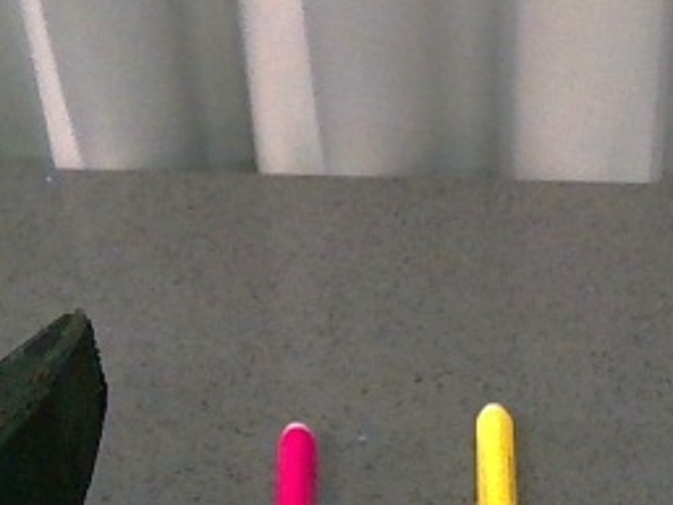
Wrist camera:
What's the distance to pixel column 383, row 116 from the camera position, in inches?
25.6 inches
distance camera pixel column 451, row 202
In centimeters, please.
63.0 centimeters
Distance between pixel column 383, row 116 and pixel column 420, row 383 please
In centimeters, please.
20.8 centimeters
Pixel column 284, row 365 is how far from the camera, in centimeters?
52.0 centimeters
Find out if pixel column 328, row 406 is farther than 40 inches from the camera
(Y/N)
N
